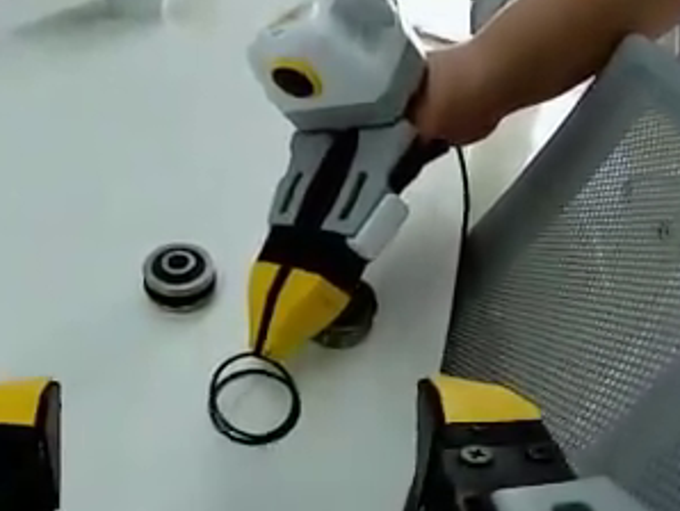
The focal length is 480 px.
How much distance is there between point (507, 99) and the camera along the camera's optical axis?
26.8 cm

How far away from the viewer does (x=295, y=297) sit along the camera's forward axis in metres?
0.227

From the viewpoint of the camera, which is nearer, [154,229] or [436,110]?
[436,110]

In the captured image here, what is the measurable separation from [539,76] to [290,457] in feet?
0.825

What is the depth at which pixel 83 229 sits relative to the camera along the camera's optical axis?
1.009 feet

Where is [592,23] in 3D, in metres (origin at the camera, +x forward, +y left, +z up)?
(0.243, -0.162, 0.130)

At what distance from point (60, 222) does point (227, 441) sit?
0.209m

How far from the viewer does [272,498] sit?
0.197 m

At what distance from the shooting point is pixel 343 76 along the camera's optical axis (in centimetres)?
21.6

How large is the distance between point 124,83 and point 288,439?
47.2cm

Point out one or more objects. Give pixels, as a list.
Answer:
- ring (215,400)

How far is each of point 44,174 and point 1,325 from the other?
0.169 metres

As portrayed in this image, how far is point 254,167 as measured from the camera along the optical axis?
392 millimetres

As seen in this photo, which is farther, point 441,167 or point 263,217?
point 441,167

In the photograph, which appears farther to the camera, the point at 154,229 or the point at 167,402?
the point at 154,229

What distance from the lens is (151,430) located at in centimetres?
21.2

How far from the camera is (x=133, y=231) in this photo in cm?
31.4

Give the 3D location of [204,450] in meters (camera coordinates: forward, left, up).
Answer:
(0.209, 0.060, -0.095)
